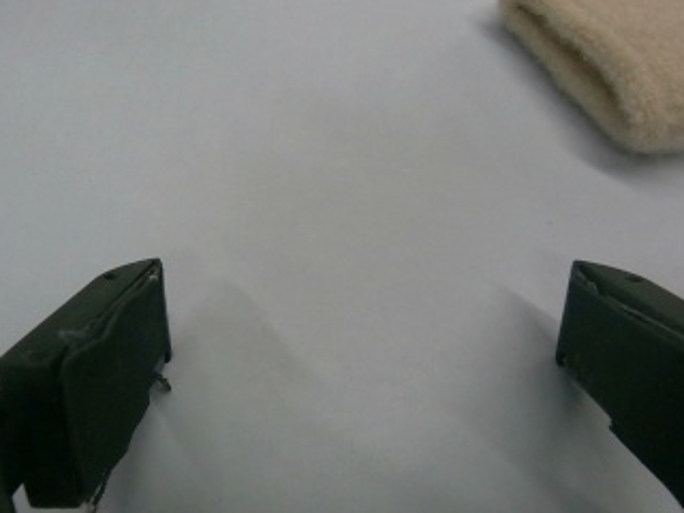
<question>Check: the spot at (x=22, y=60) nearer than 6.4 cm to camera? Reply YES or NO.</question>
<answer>NO</answer>
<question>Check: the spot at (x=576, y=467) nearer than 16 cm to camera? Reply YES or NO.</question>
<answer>YES</answer>
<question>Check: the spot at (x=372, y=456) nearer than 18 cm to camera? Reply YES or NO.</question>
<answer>YES</answer>
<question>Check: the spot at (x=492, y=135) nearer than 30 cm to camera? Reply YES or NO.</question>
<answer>YES</answer>
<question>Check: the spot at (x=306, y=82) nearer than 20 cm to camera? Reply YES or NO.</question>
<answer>YES</answer>
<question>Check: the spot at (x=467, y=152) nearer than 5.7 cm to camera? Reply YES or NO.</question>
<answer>NO</answer>
